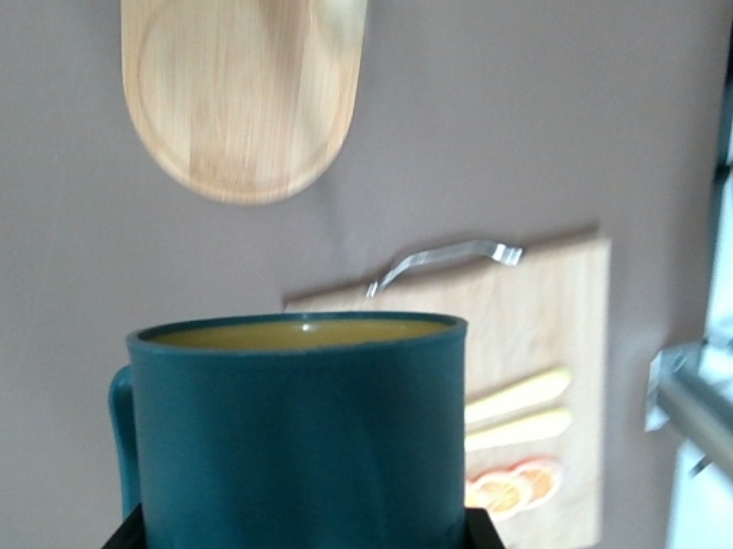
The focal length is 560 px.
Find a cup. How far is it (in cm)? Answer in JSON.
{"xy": [301, 473], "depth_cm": 10.1}
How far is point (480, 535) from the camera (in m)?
0.133
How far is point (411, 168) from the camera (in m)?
0.375
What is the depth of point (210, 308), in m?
0.409
